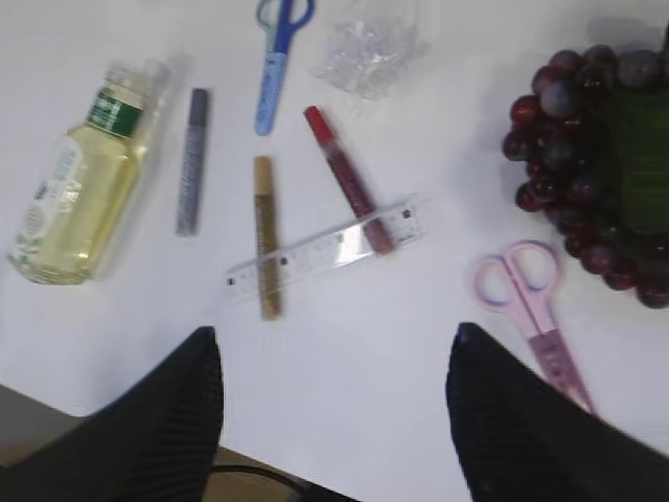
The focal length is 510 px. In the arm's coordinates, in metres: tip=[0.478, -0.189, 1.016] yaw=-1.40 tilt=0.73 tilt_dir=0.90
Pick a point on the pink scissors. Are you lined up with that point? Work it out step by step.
Pink scissors: at (535, 307)
Where the gripper would land if it went straight down: (509, 301)
Offset right in the image: about 0.015 m
Offset up in the image: about -0.004 m
Image right, in the arm's axes = (cos(yaw), sin(yaw)) = (cos(-1.40), sin(-1.40)) = (0.170, -0.985)
Image up, in the arm's axes = (-sin(yaw), cos(yaw)) = (0.985, 0.170)
Move = offset right * image right + offset up * image up = 0.015 * (0.170, -0.985) + (-0.004) * (0.985, 0.170) = (-0.001, -0.015) m
Goal = tip + move = (0.478, -0.189) + (-0.001, -0.015) = (0.477, -0.204) m
Distance to move = sqrt((-0.001)^2 + (-0.015)^2) = 0.015 m
Lined up (within 0.02 m)? 0.015 < 0.02, so yes
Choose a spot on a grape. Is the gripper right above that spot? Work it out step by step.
Grape: at (591, 173)
Where the gripper would land if it went straight down: (509, 301)
Offset right in the image: about 0.048 m
Offset up in the image: about 0.069 m
Image right, in the arm's axes = (cos(yaw), sin(yaw)) = (cos(-1.40), sin(-1.40)) = (0.170, -0.985)
Image up, in the arm's axes = (-sin(yaw), cos(yaw)) = (0.985, 0.170)
Move = offset right * image right + offset up * image up = 0.048 * (0.170, -0.985) + 0.069 * (0.985, 0.170) = (0.076, -0.036) m
Goal = tip + move = (0.478, -0.189) + (0.076, -0.036) = (0.554, -0.225) m
Distance to move = sqrt(0.076^2 + (-0.036)^2) = 0.084 m
Lined up (within 0.02 m)? 0.084 >= 0.02, so no
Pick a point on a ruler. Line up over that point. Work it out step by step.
Ruler: at (326, 250)
Where the gripper would land if it went straight down: (509, 301)
Offset right in the image: about -0.125 m
Offset up in the image: about 0.034 m
Image right, in the arm's axes = (cos(yaw), sin(yaw)) = (cos(-1.40), sin(-1.40)) = (0.170, -0.985)
Image up, in the arm's axes = (-sin(yaw), cos(yaw)) = (0.985, 0.170)
Move = offset right * image right + offset up * image up = -0.125 * (0.170, -0.985) + 0.034 * (0.985, 0.170) = (0.012, 0.129) m
Goal = tip + move = (0.478, -0.189) + (0.012, 0.129) = (0.490, -0.060) m
Distance to move = sqrt(0.012^2 + 0.129^2) = 0.130 m
Lined up before moving (within 0.02 m)? 0.130 >= 0.02, so no
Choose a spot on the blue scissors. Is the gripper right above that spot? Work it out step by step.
Blue scissors: at (275, 53)
Where the gripper would land if it went straight down: (509, 301)
Offset right in the image: about -0.177 m
Offset up in the image: about 0.197 m
Image right, in the arm's axes = (cos(yaw), sin(yaw)) = (cos(-1.40), sin(-1.40)) = (0.170, -0.985)
Image up, in the arm's axes = (-sin(yaw), cos(yaw)) = (0.985, 0.170)
Move = offset right * image right + offset up * image up = -0.177 * (0.170, -0.985) + 0.197 * (0.985, 0.170) = (0.164, 0.208) m
Goal = tip + move = (0.478, -0.189) + (0.164, 0.208) = (0.642, 0.019) m
Distance to move = sqrt(0.164^2 + 0.208^2) = 0.265 m
Lined up (within 0.02 m)? 0.265 >= 0.02, so no
